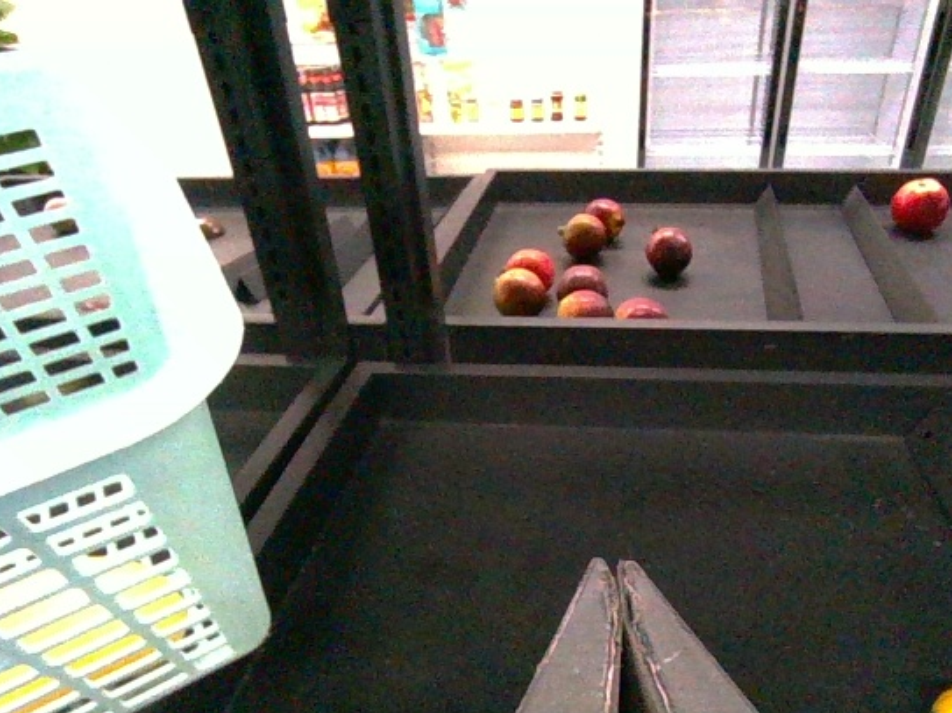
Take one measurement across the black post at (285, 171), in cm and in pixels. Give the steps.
Actual size: about 8.8 cm
Edge pixels: (237, 185), (313, 164)
Size in pixels = sqrt((313 - 237)^2 + (185 - 164)^2) = 79 px
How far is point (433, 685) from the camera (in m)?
0.560
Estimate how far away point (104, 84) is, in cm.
31.5
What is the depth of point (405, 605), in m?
0.628
